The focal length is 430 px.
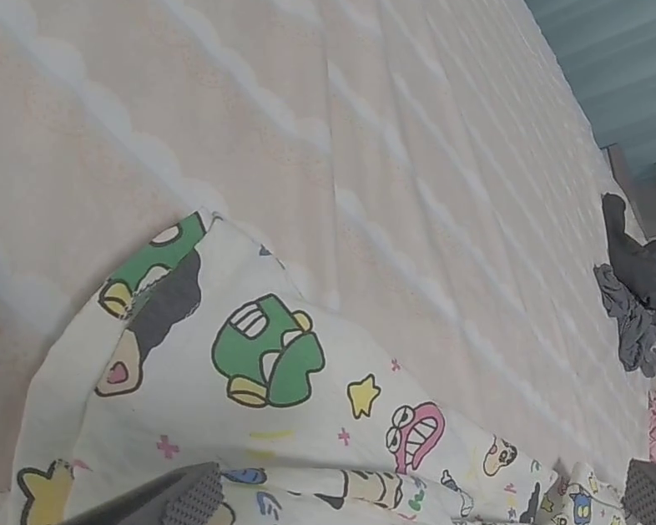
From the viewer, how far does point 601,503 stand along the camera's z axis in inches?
14.23

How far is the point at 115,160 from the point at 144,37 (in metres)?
0.067

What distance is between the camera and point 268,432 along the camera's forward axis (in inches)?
6.56

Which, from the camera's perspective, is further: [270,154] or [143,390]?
[270,154]

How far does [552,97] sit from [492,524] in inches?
35.74

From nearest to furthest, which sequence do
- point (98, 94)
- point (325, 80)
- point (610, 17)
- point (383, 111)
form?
point (98, 94), point (325, 80), point (383, 111), point (610, 17)

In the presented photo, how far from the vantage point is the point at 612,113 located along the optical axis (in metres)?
1.432

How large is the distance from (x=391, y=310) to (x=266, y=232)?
9.8 cm

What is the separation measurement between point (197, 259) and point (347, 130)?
0.160 meters

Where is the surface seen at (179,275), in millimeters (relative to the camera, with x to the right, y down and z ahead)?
(-53, 4, 155)

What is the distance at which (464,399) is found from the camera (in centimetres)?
30.2

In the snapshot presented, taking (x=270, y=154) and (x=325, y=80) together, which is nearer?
(x=270, y=154)

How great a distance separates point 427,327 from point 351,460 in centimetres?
12.6

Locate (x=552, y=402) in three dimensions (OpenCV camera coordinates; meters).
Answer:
(0.243, 0.159, 0.423)

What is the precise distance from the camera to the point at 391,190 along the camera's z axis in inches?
11.75

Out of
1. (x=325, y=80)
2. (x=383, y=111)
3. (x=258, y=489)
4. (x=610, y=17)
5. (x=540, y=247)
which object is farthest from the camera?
(x=610, y=17)

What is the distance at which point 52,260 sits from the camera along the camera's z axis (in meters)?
0.144

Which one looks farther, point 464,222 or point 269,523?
point 464,222

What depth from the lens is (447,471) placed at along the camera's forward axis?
0.262m

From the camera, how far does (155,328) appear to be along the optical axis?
15.1 centimetres

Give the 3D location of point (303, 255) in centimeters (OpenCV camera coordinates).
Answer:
(-1.3, -0.3, 22.6)

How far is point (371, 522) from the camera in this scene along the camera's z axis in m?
0.163

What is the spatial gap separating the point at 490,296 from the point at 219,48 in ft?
0.967
